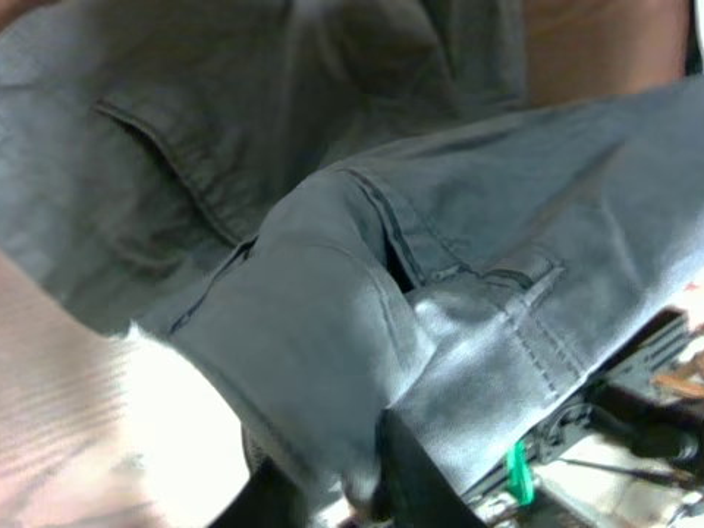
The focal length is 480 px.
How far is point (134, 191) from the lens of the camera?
1.044 feet

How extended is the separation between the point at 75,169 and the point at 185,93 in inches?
3.42

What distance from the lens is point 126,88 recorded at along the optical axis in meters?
0.304

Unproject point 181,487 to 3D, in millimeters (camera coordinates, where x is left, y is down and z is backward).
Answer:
(136, 177, -374)

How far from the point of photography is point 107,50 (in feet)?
0.974

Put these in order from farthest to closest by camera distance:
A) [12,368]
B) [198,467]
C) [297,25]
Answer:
1. [198,467]
2. [297,25]
3. [12,368]

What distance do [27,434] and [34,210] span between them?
15.2 centimetres

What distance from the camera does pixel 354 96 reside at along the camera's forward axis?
0.380m

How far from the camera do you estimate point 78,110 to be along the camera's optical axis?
29.6cm

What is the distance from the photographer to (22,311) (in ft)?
0.987

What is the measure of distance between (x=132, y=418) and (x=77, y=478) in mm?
55

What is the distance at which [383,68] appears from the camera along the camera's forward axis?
382 mm

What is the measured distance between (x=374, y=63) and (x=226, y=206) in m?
0.164

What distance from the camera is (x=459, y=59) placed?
41.3cm

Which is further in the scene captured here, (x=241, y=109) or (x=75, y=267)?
(x=241, y=109)

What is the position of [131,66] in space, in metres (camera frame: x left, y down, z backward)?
(0.143, -0.127, -0.304)

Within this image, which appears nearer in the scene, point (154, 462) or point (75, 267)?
point (75, 267)
